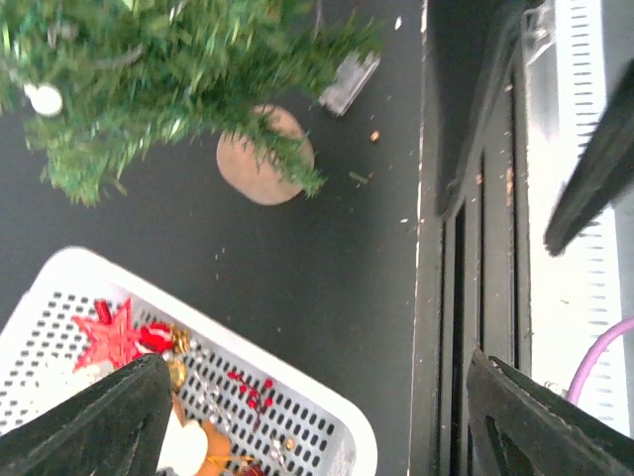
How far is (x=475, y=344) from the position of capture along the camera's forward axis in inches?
14.08

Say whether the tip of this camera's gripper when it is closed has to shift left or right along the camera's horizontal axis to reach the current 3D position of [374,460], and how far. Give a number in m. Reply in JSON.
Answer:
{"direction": "right", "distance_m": 0.038}

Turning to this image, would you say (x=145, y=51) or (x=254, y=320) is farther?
(x=254, y=320)

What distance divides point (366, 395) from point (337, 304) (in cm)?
9.0

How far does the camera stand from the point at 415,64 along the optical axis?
43.2cm

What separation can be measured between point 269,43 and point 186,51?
0.072 meters

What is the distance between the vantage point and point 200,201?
461mm

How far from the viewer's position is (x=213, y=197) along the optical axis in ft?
1.502

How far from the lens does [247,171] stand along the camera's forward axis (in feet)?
1.301

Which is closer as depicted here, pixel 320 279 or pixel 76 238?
pixel 320 279

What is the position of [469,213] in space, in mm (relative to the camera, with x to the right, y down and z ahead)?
(149, -26, 383)

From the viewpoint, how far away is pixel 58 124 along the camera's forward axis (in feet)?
0.804

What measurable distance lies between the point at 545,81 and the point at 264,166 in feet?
0.978

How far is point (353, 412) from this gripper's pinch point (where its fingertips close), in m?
0.198

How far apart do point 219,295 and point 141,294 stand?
104 mm

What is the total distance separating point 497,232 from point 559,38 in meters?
0.216

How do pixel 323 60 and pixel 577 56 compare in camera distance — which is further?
pixel 577 56

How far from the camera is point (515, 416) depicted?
0.072 metres

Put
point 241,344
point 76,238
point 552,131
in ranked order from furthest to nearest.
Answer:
point 76,238 → point 552,131 → point 241,344

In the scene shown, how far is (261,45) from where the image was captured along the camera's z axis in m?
0.200

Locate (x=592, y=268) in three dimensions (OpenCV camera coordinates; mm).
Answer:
(246, 25, 345)

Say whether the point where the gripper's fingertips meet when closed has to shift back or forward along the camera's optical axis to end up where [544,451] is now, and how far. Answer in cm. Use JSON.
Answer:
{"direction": "back", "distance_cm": 3.2}

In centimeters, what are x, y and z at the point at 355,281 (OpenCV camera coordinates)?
(3.7, 4.1, 39.6)

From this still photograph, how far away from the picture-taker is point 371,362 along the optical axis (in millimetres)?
376

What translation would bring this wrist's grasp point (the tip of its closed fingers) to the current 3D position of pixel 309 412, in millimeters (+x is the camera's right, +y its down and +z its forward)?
(-9, 133, 280)

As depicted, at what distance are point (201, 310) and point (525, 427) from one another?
1.315ft

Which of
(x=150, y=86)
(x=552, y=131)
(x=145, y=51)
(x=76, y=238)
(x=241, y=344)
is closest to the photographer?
(x=145, y=51)
